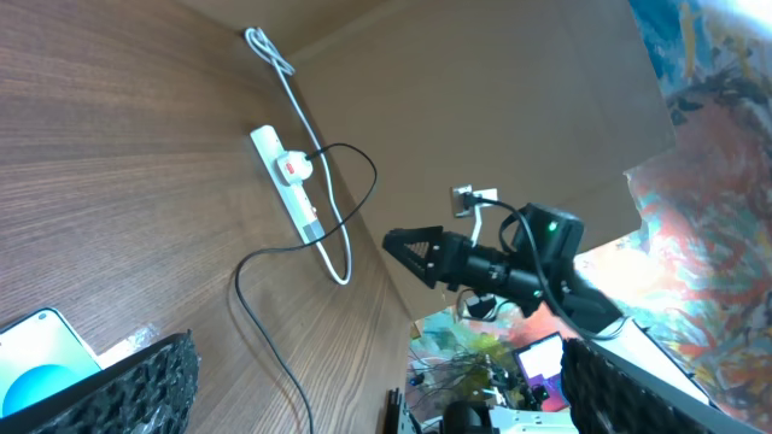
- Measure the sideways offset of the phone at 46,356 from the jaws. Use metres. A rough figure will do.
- 0.20 metres to the left
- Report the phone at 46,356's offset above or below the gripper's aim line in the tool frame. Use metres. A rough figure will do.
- 0.10 metres down
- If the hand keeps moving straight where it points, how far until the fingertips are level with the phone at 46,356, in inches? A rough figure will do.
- 4 inches
